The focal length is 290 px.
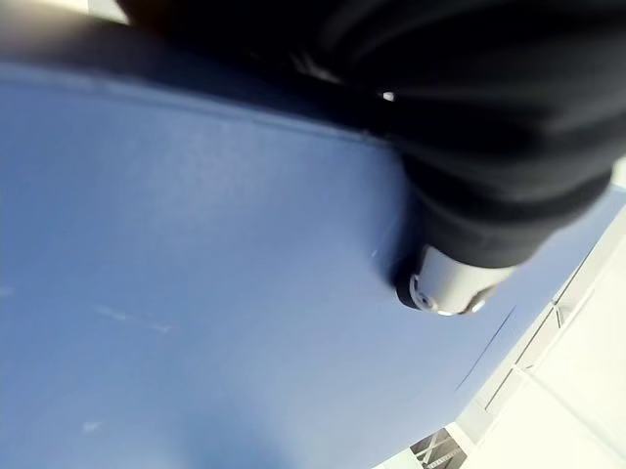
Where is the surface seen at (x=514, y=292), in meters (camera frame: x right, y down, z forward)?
(0.094, 0.024, 0.145)

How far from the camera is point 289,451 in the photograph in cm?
14.2

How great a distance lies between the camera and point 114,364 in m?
0.07

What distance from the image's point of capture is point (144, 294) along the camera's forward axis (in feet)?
0.21

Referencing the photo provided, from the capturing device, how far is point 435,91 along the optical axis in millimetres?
53

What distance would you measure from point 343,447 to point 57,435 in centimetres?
13.9

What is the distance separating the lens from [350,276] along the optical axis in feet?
0.28

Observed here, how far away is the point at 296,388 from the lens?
0.366 ft

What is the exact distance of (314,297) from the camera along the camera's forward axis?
3.38 inches

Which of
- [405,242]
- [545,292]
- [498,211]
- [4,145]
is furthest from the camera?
[545,292]

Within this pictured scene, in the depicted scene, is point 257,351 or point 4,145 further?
point 257,351

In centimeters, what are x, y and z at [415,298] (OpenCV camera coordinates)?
(3.1, 1.8, 9.7)

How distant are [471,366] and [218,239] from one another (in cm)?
17.7

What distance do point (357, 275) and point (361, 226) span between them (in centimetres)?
1.7

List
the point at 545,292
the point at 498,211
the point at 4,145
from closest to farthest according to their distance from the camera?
the point at 4,145, the point at 498,211, the point at 545,292

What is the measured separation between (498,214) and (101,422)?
0.378 feet

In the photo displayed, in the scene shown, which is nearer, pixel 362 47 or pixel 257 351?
pixel 362 47

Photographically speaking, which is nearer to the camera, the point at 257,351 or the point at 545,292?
the point at 257,351

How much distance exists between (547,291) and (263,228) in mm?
164

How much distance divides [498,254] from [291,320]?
0.06 metres

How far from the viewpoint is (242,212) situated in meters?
0.06

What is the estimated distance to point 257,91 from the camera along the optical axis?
5.6 centimetres

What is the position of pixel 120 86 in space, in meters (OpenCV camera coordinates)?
(-0.031, -0.024, 0.045)
